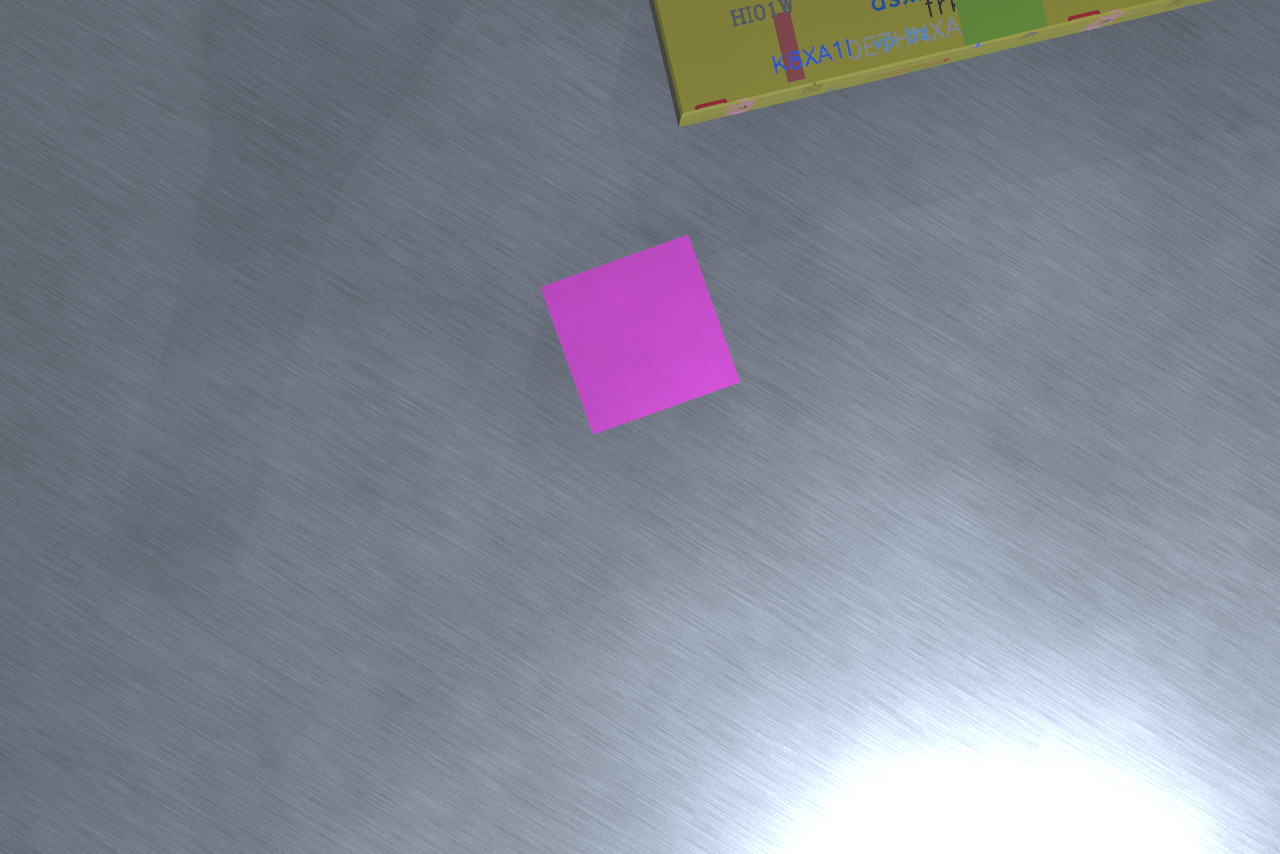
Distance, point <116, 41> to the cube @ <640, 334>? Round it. approximately 0.17 m
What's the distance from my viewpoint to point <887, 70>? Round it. approximately 0.62 m
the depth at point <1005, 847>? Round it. approximately 0.65 m
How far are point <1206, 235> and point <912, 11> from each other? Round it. approximately 0.11 m
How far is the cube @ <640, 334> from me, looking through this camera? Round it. approximately 0.61 m
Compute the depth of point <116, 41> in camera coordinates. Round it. approximately 0.64 m
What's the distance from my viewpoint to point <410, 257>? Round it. approximately 0.65 m
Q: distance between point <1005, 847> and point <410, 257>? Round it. approximately 0.24 m
